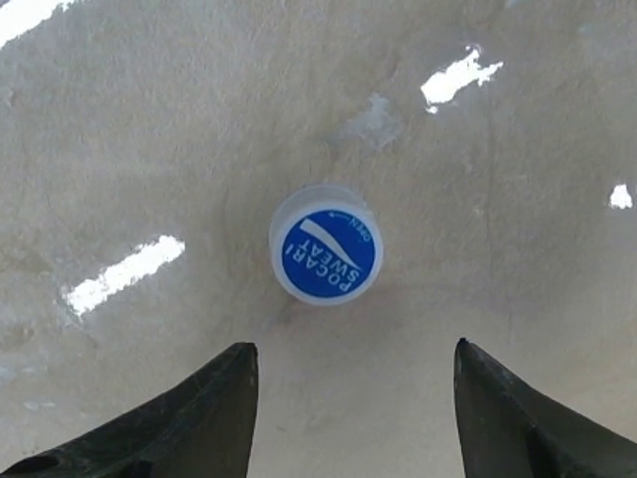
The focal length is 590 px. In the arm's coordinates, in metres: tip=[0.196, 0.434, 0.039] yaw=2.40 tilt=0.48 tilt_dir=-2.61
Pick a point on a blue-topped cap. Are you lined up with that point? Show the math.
Blue-topped cap: pixel (325, 250)
Going straight down, the gripper lands at: (338, 303)
Gap right in the image: about -0.005 m
Gap up in the image: about 0.023 m
Image right, in the arm's axes = (cos(yaw), sin(yaw)) = (cos(2.40), sin(2.40)) = (-0.737, 0.675)
Image up, in the arm's axes = (-sin(yaw), cos(yaw)) = (-0.675, -0.737)
Move = gap right * image right + gap up * image up = -0.005 * (-0.737, 0.675) + 0.023 * (-0.675, -0.737) = (-0.012, -0.020) m
Target = tip + move = (0.196, 0.434) + (-0.012, -0.020) = (0.184, 0.414) m
Length of the move = sqrt((-0.012)^2 + (-0.020)^2) = 0.023 m
Lined up (within 0.02 m)? 0.023 >= 0.02, so no
